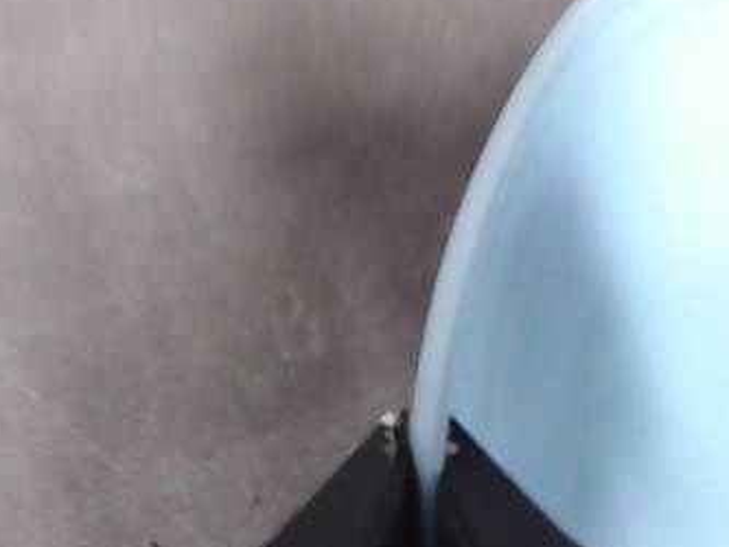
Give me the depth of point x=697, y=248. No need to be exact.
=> 17 centimetres
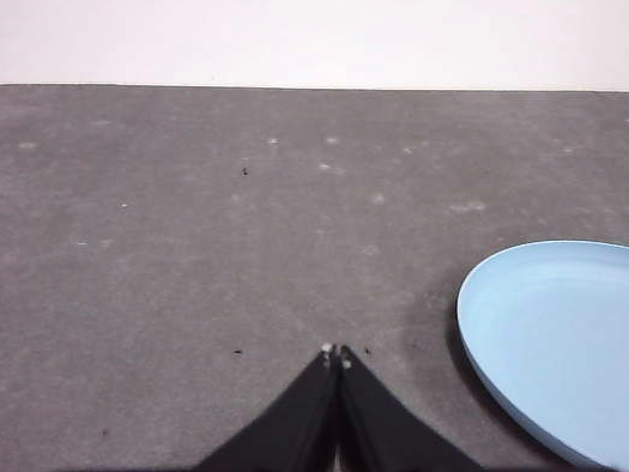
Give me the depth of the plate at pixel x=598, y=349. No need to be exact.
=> 31 centimetres
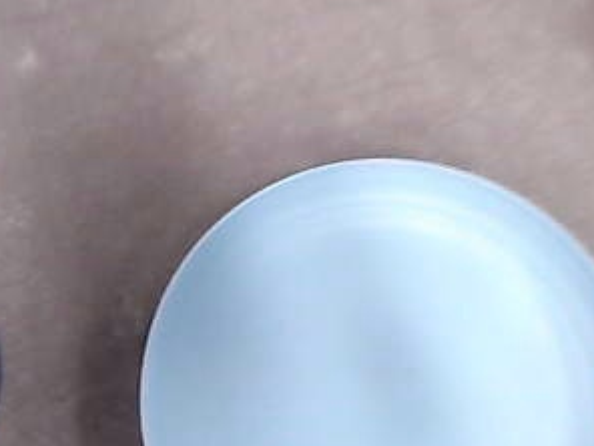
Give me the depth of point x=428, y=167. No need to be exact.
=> 41 centimetres
